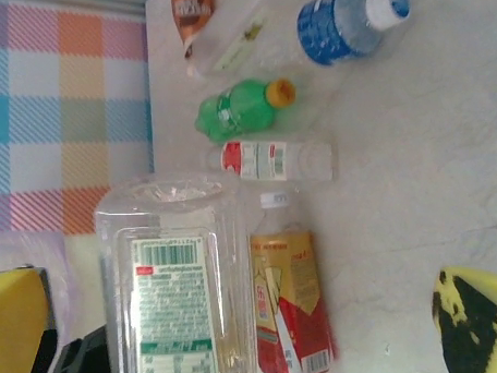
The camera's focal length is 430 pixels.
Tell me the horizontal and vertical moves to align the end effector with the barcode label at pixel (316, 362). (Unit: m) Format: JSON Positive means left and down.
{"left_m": -0.081, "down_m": 0.312}

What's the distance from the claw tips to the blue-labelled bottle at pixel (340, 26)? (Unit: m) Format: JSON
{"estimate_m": 0.303}

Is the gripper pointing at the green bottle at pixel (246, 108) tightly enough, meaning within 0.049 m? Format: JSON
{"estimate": false}

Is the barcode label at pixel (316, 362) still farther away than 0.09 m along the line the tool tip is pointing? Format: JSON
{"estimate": true}

